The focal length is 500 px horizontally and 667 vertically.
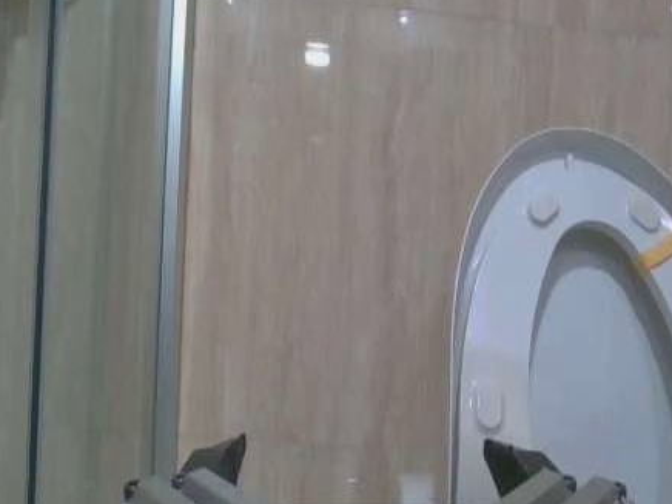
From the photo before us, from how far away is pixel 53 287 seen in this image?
0.479 m

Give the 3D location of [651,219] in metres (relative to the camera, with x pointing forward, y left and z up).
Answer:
(0.622, -0.393, 0.030)

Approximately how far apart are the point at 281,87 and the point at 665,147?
0.706 meters

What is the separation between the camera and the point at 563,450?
58.9 cm

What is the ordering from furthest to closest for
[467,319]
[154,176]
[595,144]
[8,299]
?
[154,176] > [595,144] > [467,319] > [8,299]

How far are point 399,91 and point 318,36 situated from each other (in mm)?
160

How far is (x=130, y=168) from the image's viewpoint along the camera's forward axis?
727 millimetres

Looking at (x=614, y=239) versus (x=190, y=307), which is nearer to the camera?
(x=614, y=239)

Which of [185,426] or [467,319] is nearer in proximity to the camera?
[467,319]

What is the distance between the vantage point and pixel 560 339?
0.623 meters

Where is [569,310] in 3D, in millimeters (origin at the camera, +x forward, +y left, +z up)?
(631, -296, -56)

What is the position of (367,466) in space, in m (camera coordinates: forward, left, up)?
(0.829, -0.051, -0.270)

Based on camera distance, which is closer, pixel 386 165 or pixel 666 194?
pixel 666 194

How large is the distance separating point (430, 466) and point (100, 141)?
24.54 inches

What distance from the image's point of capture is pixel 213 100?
0.879 meters

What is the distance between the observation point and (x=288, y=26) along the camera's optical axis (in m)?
0.896

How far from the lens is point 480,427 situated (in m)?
0.525

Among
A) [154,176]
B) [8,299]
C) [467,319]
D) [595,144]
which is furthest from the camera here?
[154,176]

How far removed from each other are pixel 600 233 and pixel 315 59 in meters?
0.511

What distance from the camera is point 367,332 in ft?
2.799

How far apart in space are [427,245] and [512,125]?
227 millimetres

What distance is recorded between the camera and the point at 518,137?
907 millimetres

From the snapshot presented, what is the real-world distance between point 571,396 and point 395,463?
0.326 meters
